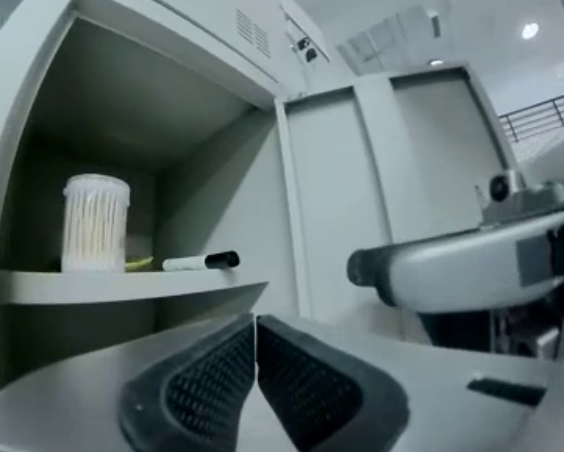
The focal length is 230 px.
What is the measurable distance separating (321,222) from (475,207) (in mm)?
169

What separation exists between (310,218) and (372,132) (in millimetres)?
119

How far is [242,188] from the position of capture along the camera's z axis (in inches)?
13.16

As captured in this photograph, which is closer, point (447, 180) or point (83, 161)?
point (447, 180)

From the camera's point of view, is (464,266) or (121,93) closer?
(464,266)

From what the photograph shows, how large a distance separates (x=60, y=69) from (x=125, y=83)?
0.085 meters

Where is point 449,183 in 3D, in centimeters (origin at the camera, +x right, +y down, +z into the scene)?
(18.0, -4.2, 22.6)

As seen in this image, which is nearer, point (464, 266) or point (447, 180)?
point (464, 266)

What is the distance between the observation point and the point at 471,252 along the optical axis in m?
0.080

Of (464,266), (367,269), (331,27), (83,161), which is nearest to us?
(464,266)

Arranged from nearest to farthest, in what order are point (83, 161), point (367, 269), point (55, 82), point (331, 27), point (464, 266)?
1. point (464, 266)
2. point (367, 269)
3. point (55, 82)
4. point (83, 161)
5. point (331, 27)

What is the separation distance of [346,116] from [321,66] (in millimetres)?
315

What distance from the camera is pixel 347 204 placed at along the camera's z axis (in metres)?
0.252

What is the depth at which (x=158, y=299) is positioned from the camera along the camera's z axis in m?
0.475

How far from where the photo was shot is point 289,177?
0.258 m

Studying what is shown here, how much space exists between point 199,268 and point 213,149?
0.238 m

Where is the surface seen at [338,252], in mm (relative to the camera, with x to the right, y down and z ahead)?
(60, 28, 249)

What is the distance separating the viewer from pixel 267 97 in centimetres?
27.7

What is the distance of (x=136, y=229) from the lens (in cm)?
47.8

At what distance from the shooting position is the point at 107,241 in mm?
155

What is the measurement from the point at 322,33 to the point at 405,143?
0.647 m

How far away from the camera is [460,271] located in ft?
0.265

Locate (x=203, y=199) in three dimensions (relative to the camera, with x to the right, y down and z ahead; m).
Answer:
(-0.136, -0.046, 0.393)
